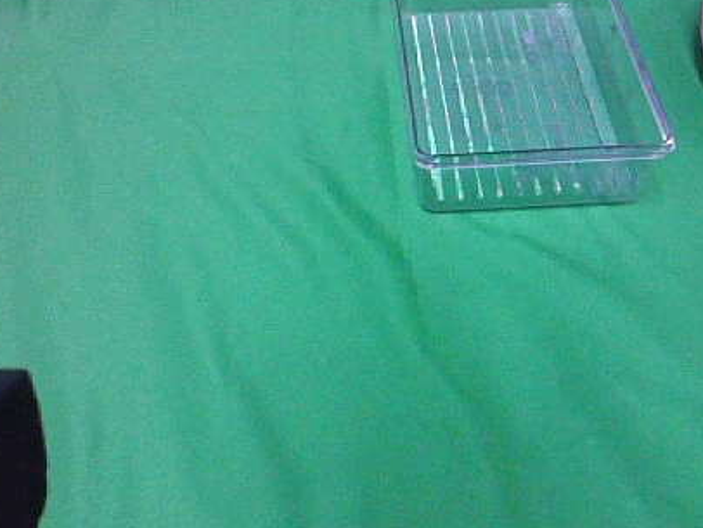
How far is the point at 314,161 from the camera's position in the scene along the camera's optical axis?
19.12 inches

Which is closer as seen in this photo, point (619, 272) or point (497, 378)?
point (497, 378)

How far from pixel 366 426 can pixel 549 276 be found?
12.5cm

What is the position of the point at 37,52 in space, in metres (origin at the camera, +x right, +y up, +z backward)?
(-0.199, 0.134, -0.544)

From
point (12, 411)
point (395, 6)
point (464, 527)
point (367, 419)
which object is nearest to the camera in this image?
point (12, 411)

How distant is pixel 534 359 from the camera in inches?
16.10

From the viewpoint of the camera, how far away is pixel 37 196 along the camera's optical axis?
47.4 centimetres

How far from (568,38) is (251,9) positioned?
21.1cm

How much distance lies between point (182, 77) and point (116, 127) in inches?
2.15

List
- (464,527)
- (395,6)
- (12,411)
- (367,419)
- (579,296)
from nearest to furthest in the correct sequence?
(12,411) → (464,527) → (367,419) → (579,296) → (395,6)

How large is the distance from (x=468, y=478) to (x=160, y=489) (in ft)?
0.43

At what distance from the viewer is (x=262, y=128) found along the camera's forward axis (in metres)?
0.50

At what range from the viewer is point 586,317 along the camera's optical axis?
422 millimetres

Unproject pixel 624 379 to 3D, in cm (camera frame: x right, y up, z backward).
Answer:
(12.8, -5.4, -40.2)

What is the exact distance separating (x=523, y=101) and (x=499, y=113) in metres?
0.02

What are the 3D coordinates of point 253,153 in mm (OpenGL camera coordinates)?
(-56, 64, -490)

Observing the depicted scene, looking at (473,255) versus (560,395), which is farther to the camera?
(473,255)

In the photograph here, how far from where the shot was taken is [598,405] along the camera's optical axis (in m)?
0.40

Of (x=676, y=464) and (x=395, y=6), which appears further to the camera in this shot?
(x=395, y=6)

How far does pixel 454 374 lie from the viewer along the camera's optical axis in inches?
15.95

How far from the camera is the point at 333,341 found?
1.368 feet

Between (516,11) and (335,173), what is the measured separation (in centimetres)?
18.7

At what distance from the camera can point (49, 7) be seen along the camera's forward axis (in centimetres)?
57.0
